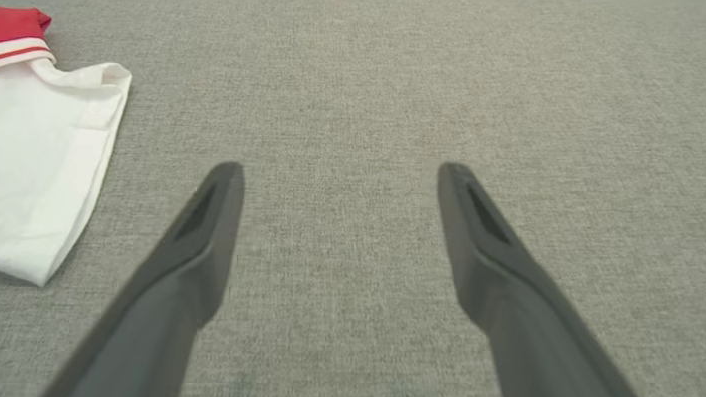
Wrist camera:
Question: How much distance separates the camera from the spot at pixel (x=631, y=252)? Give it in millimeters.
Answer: Roughly 194 mm from the viewpoint.

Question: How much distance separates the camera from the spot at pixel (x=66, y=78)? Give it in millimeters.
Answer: Roughly 224 mm from the viewpoint.

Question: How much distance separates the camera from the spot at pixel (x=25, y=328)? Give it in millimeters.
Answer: Roughly 156 mm from the viewpoint.

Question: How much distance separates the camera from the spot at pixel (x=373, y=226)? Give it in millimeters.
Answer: Roughly 193 mm from the viewpoint.

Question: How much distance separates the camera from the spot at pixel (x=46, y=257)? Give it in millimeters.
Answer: Roughly 161 mm from the viewpoint.

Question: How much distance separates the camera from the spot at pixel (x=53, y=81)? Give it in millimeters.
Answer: Roughly 225 mm from the viewpoint.

